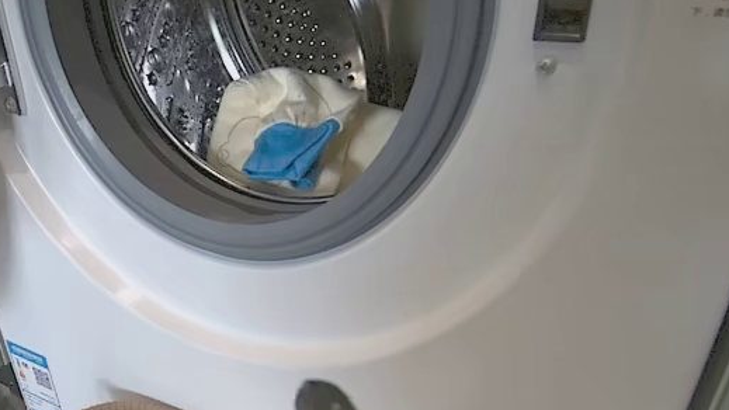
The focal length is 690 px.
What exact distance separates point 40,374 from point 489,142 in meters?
0.522

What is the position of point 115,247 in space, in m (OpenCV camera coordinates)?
(-0.200, 0.032, 0.539)

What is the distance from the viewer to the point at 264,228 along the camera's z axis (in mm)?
471

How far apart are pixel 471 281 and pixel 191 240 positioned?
0.671 ft

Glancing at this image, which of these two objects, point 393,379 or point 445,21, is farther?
point 393,379

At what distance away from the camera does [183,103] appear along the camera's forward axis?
2.227 ft

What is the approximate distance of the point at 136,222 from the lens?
0.519m

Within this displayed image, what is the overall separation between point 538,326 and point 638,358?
0.156ft

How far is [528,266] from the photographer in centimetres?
38.7

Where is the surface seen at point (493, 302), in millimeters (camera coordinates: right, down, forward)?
(67, 54, 403)

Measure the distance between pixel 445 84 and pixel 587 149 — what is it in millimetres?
73

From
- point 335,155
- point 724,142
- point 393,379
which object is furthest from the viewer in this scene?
point 335,155

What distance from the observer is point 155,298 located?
1.776 ft

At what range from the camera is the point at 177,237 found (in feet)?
1.670

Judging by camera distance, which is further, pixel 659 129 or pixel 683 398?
pixel 683 398

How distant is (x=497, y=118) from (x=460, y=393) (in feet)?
0.545

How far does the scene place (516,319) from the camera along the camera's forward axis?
401 millimetres

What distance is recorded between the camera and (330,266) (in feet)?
1.517

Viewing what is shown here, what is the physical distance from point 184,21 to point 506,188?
460mm

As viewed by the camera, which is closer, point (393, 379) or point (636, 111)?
point (636, 111)

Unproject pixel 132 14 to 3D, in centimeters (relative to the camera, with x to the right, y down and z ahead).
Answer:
(-22.2, -18.8, 66.9)

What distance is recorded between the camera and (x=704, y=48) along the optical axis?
1.050ft

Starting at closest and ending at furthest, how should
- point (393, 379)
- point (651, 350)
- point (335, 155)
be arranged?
1. point (651, 350)
2. point (393, 379)
3. point (335, 155)
